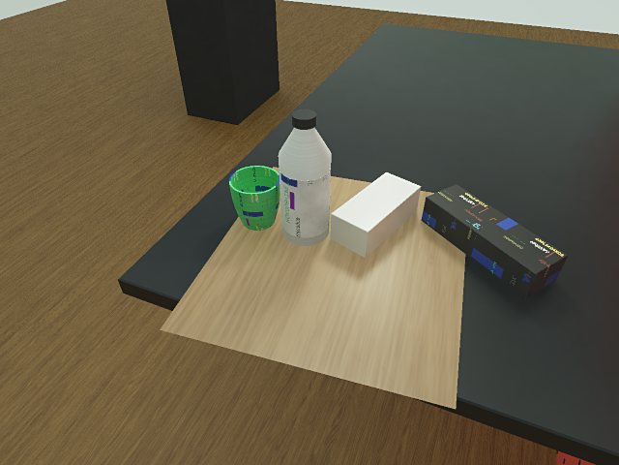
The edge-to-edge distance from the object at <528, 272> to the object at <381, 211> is 0.7 inches.
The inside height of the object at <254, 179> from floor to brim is 2.7 inches.
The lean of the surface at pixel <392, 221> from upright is 0 degrees.
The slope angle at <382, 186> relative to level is 0 degrees.
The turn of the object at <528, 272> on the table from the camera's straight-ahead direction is 32 degrees.
